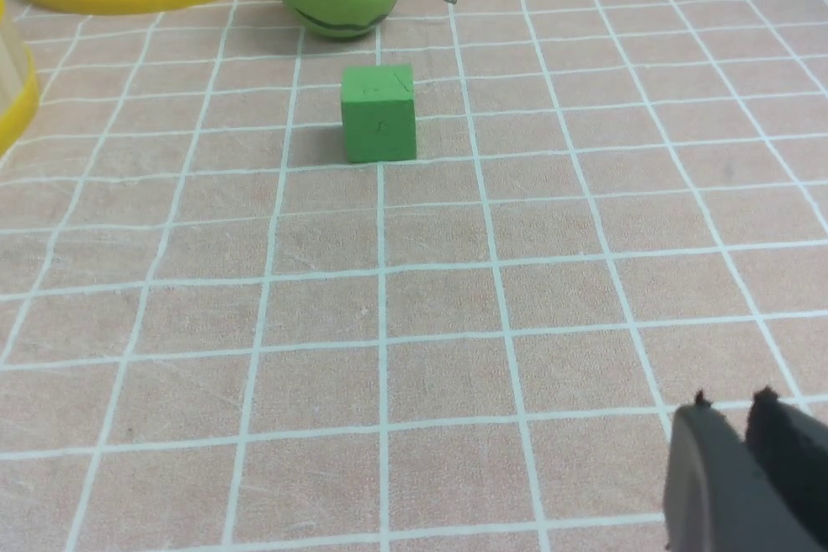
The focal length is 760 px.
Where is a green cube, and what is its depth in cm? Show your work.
Position in the image: (375, 87)
Edges: (375, 66), (380, 161)
Size in pixels = √((380 − 375)² + (161 − 66)²) = 95 px
Actual size ≈ 4.7 cm
Depth = focal length × actual size / size in pixels = 760 × 4.7 / 95 = 37.6 cm
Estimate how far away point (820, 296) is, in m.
0.308
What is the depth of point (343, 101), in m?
0.364
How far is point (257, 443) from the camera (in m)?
0.265
